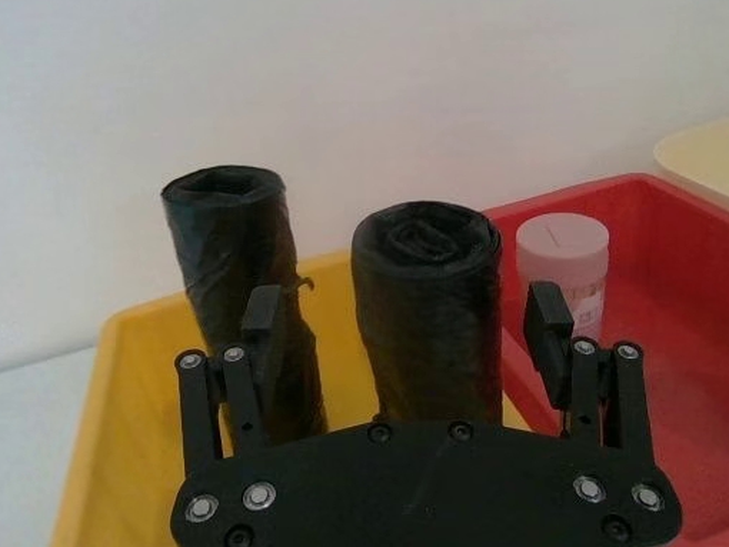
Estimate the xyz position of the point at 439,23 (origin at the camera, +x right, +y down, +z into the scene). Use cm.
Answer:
(5.4, -18.2, 39.9)

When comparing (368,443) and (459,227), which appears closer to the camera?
(368,443)

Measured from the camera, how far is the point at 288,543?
10.3cm

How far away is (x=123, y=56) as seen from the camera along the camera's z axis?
0.34 metres

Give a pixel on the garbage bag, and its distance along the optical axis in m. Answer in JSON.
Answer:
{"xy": [426, 297], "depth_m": 0.162}

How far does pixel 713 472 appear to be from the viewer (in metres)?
0.28

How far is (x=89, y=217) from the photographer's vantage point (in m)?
0.39

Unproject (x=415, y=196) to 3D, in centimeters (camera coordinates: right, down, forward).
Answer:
(4.1, -6.2, 44.7)

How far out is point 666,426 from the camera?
30.9cm

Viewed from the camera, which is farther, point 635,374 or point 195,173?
point 195,173

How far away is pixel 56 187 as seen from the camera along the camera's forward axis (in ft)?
1.21

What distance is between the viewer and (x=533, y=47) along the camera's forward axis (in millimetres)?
435

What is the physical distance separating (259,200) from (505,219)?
0.23 meters

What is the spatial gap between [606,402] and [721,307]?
0.930 feet

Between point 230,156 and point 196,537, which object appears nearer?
point 196,537

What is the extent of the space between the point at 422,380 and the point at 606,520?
8.1cm

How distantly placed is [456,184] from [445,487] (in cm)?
37.0

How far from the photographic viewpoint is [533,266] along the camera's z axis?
32.6 cm
